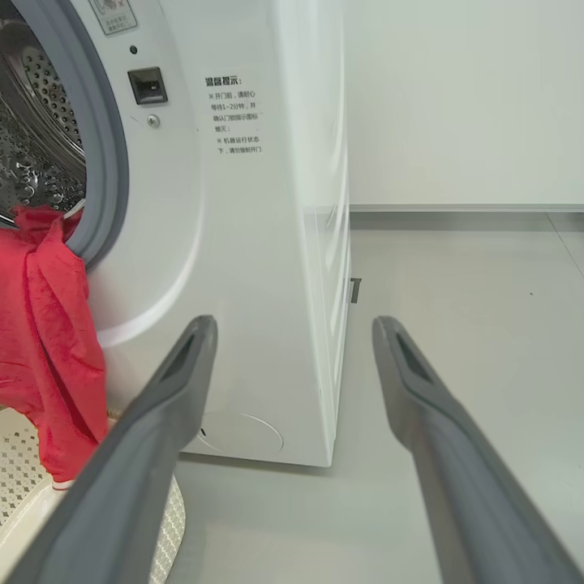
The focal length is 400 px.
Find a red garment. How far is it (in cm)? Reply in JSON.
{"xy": [14, 278], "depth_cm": 31.7}
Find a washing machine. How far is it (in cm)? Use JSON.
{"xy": [139, 112], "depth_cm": 23.2}
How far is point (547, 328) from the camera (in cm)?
59.1
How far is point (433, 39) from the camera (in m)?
0.608
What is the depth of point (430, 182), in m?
0.751
